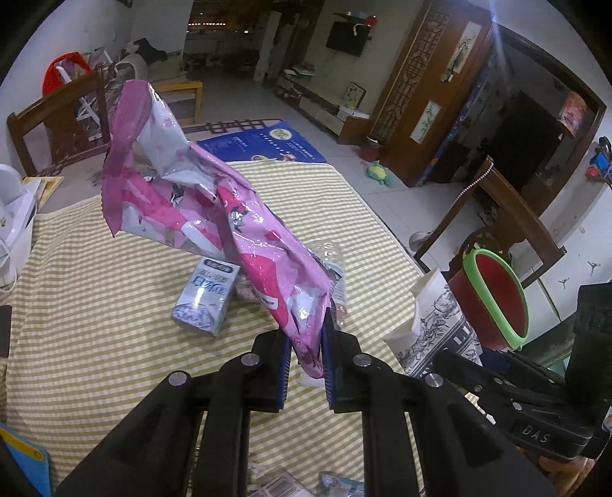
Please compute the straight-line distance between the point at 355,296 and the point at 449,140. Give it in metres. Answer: 2.48 meters
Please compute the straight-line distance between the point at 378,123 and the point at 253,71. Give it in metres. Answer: 3.16 meters
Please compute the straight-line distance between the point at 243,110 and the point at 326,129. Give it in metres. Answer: 1.07 meters
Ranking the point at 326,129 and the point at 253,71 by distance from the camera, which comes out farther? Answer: the point at 253,71
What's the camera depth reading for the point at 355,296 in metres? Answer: 0.32 meters
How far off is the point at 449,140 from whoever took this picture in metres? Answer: 1.90 meters
